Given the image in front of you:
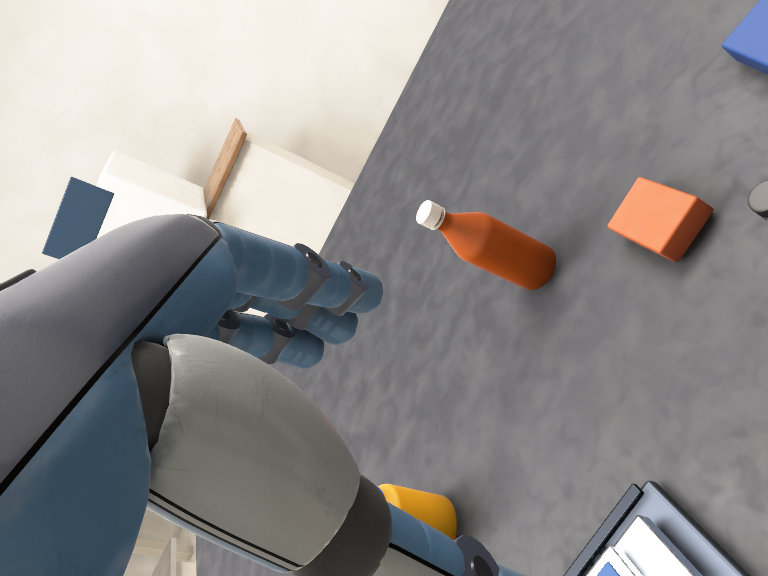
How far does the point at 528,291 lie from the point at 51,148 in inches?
121.47

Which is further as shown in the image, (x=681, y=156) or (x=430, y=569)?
(x=681, y=156)

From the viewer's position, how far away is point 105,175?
7.670 feet

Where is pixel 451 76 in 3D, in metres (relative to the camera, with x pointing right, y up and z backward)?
(0.132, 0.415, -1.122)

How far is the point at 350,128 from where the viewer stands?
3440 mm

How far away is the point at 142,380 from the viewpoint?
0.245 feet

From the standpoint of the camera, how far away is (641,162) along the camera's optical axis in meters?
0.633

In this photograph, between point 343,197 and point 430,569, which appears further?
point 343,197

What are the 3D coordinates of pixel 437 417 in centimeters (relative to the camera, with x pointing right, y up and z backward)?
(7.4, -17.8, -78.8)

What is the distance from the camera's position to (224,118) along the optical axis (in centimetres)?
320.4

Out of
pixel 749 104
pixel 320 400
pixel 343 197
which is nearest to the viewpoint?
pixel 749 104

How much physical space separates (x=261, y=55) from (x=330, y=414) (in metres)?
2.618

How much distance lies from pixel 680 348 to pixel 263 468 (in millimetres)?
525

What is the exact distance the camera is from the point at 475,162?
0.934 metres

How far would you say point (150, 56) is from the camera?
297.2 cm

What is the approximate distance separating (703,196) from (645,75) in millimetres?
203

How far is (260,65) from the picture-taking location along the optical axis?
3.148 metres

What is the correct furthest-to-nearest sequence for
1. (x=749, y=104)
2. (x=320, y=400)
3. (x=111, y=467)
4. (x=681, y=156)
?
(x=320, y=400)
(x=681, y=156)
(x=749, y=104)
(x=111, y=467)

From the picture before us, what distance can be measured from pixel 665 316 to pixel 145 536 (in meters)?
4.572

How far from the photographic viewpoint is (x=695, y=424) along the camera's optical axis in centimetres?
48.3

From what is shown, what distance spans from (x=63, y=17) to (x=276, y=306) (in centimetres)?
331.4

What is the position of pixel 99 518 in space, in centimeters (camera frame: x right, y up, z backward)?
(-3.1, -2.5, -6.2)
